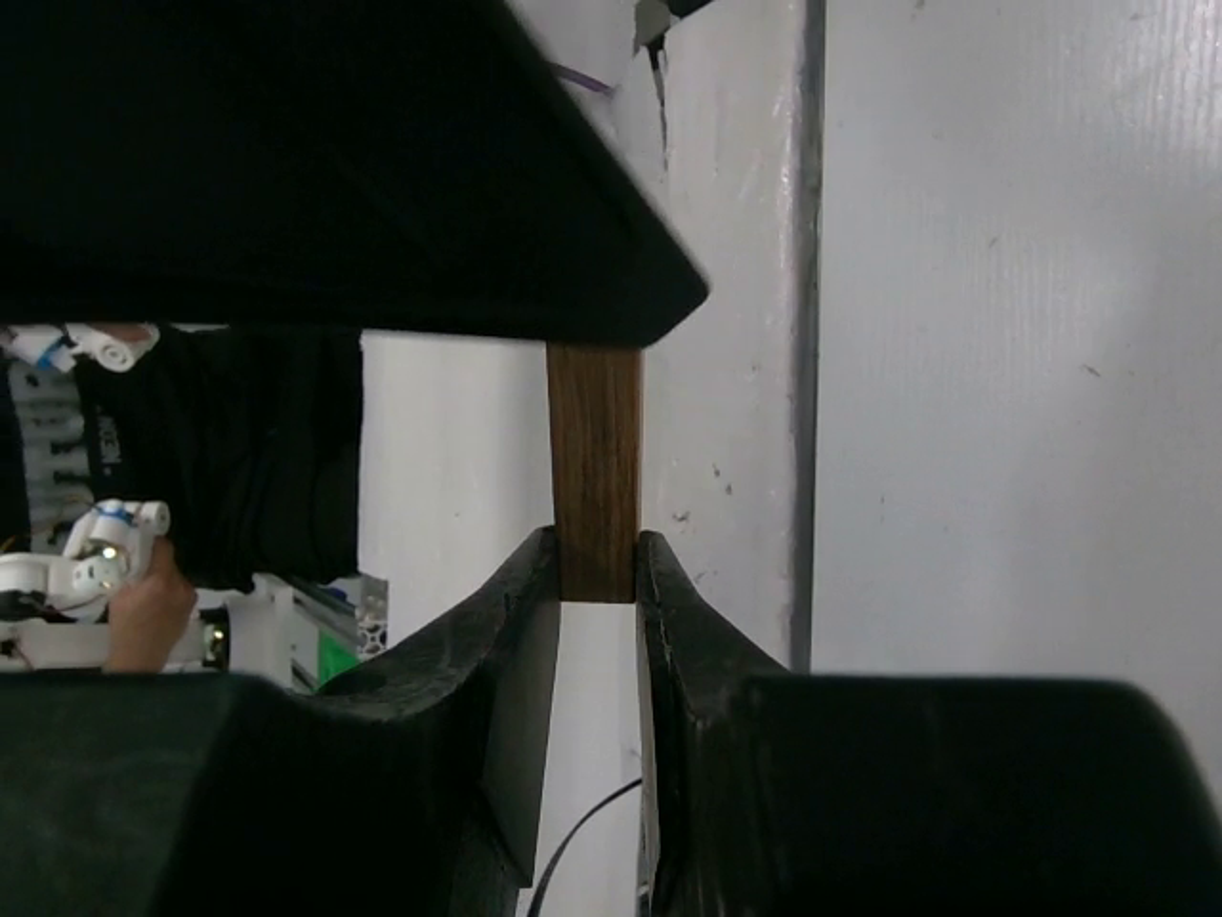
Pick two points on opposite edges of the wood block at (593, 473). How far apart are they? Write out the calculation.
True size: about 1.4 cm
Edges: (552, 473), (638, 473)
Size in the image = 638 - 552 = 86 px
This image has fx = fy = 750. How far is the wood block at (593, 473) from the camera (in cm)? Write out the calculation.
Distance from the camera = focal length * true size / size in the image = 750 * 1.4 / 86 = 12.2 cm
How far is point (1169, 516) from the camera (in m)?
0.22
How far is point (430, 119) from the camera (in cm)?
7.4
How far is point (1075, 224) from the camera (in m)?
0.24
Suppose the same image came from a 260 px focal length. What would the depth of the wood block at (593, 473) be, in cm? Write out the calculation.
Distance from the camera = focal length * true size / size in the image = 260 * 1.4 / 86 = 4.2 cm
